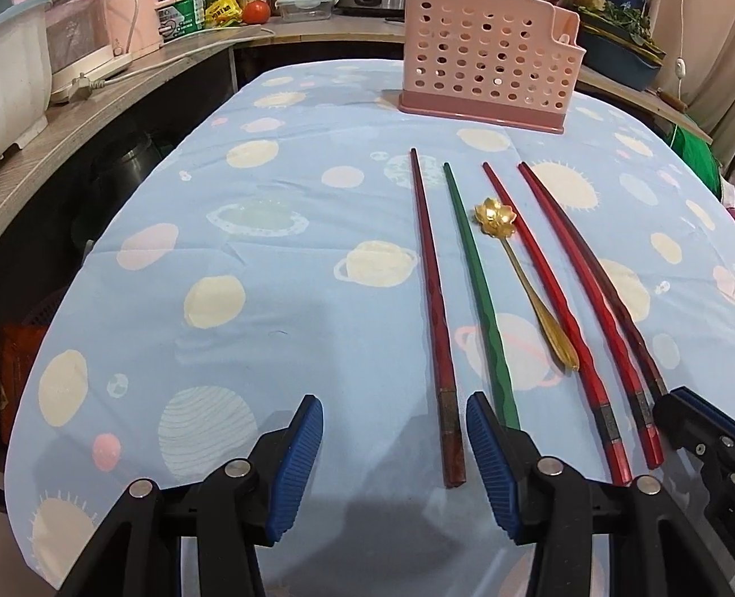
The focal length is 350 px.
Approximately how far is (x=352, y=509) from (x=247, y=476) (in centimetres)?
5.6

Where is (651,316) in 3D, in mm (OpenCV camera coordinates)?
(173, 10, 161)

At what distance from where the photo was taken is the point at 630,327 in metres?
0.154

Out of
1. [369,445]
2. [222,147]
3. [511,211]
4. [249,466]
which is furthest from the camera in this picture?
[222,147]

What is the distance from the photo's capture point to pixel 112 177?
0.415m

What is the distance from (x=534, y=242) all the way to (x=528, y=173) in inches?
3.49

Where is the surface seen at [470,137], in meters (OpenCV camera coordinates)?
(0.091, -0.148, 0.283)

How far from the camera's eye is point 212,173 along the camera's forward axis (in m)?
0.248

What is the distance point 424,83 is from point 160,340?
316mm

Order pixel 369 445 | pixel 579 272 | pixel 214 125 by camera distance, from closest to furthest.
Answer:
pixel 369 445 < pixel 579 272 < pixel 214 125

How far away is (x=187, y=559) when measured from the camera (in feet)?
0.304

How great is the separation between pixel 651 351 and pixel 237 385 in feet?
0.713

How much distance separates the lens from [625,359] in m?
0.141

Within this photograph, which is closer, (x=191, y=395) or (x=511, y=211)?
(x=191, y=395)

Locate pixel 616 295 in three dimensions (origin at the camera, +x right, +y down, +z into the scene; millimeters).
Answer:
(147, -3, 168)

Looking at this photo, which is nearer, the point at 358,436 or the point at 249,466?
the point at 249,466

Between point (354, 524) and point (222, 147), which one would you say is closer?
point (354, 524)

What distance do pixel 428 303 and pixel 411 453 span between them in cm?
7.3

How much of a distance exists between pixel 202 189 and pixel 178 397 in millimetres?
166

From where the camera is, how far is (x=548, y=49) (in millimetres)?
238

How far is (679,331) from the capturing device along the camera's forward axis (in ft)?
0.501

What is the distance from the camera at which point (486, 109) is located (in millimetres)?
304

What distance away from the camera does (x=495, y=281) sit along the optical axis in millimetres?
177
